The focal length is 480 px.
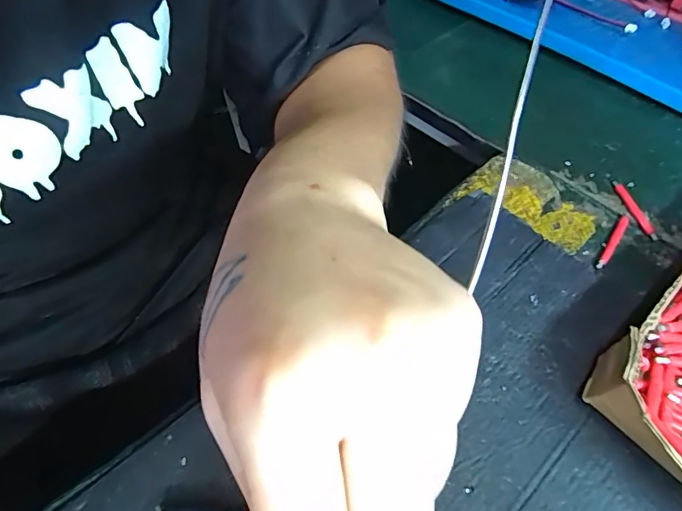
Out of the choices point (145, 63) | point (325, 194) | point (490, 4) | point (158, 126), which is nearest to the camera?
point (325, 194)

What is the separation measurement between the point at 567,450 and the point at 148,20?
0.300 meters

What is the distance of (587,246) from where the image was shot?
0.334 meters

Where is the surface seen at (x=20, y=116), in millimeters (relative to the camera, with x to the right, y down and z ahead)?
(-143, -62, 214)

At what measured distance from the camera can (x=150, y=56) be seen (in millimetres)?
247

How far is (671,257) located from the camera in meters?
0.330

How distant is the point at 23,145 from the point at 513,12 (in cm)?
48.7

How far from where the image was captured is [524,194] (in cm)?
36.0

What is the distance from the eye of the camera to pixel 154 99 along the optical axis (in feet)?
0.880

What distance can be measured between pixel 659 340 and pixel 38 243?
0.351 m

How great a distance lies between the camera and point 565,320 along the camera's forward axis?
29.4cm

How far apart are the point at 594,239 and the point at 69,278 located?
35.7 centimetres

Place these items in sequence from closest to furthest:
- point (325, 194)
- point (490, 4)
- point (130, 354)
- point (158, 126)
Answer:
1. point (325, 194)
2. point (158, 126)
3. point (130, 354)
4. point (490, 4)

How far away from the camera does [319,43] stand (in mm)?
271

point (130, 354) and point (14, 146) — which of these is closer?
point (14, 146)

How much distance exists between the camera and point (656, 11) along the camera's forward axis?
0.530 meters

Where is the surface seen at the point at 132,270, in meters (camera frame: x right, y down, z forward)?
(-0.146, 0.011, 0.337)

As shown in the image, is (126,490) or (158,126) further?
(158,126)

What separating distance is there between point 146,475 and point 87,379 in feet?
0.389

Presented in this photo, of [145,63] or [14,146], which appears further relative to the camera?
[145,63]

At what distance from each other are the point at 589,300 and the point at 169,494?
265mm

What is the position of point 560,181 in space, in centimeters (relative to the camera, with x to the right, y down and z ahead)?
(16.9, -5.7, 37.1)

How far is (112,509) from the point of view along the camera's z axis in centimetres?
22.4
